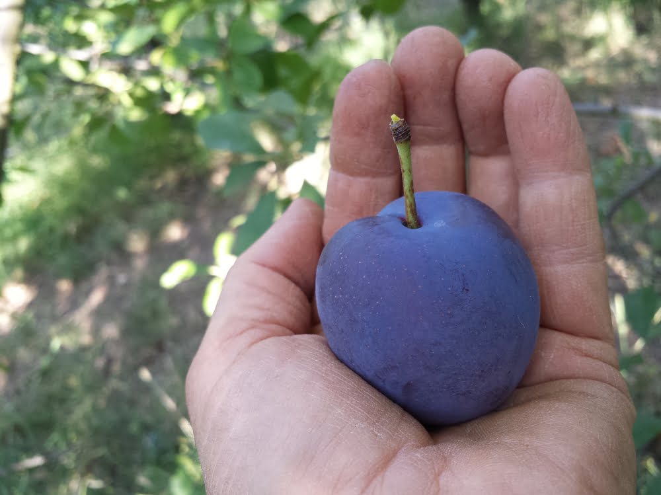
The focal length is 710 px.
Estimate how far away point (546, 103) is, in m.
0.180
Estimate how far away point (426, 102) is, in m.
0.195
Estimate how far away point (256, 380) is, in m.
0.160
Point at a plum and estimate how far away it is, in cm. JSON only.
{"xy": [431, 306], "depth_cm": 14.4}
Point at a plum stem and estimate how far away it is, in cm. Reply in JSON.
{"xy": [406, 166], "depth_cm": 15.3}
